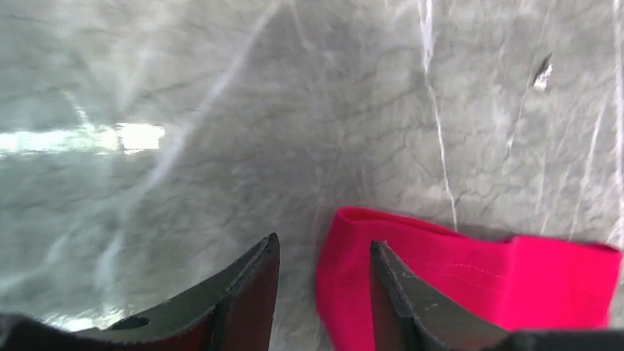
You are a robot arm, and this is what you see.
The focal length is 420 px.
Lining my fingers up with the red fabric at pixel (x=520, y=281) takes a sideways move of 0.087 m right.
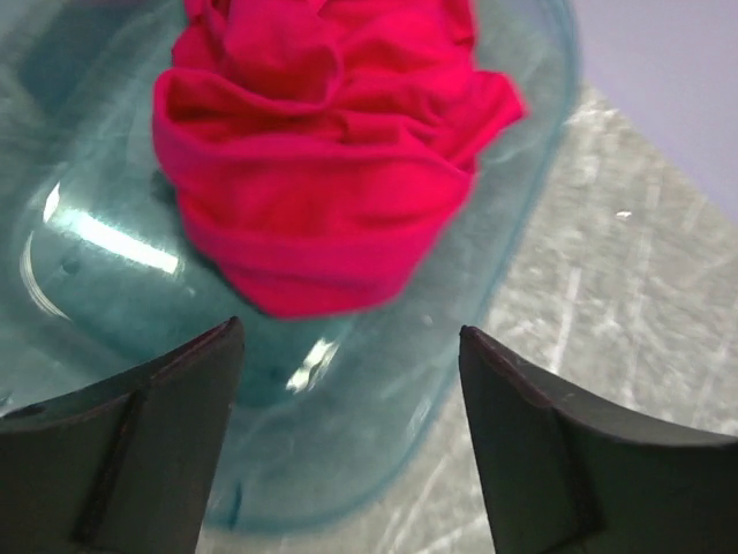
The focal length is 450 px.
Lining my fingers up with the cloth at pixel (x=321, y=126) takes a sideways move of 0.018 m left.
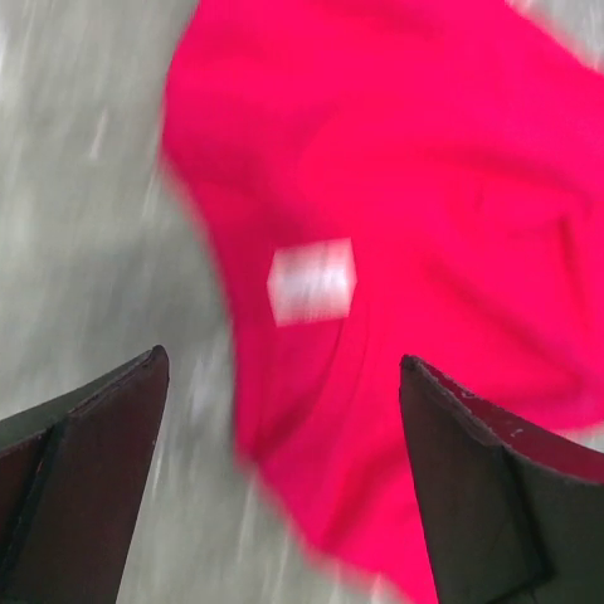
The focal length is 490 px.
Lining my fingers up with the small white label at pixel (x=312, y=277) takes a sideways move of 0.011 m right.
